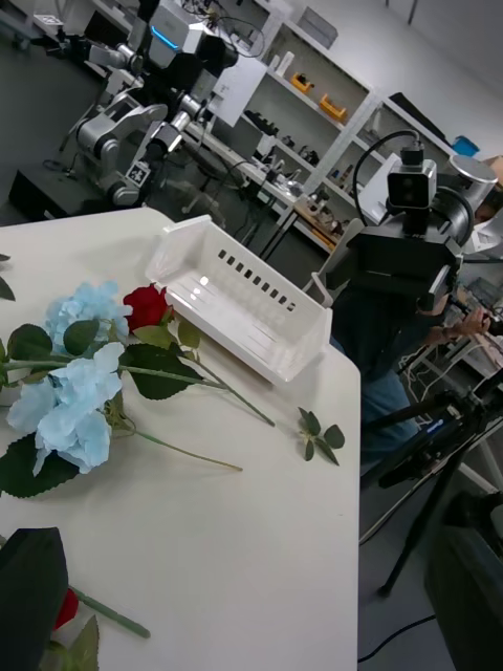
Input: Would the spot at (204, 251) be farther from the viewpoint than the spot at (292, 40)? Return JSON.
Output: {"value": false}
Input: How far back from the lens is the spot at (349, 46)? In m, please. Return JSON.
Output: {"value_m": 4.88}
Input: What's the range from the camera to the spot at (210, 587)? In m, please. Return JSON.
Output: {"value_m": 0.41}
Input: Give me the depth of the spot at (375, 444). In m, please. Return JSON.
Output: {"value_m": 1.60}
